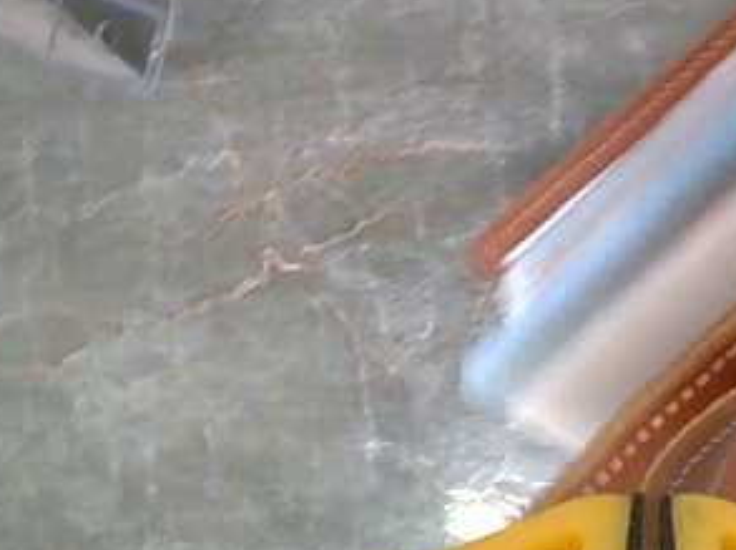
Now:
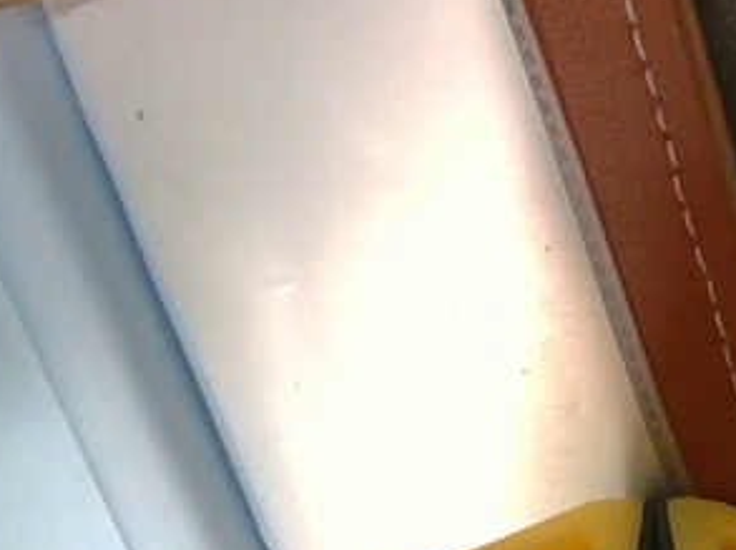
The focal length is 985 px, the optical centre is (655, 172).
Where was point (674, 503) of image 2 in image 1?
on the gripper
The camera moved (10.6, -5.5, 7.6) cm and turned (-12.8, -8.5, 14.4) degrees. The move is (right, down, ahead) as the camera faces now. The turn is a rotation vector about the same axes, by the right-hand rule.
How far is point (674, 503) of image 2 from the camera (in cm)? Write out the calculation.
In image 1: it moves with the camera, so can't triangulate
Depth by eye ≈ 8.6 cm
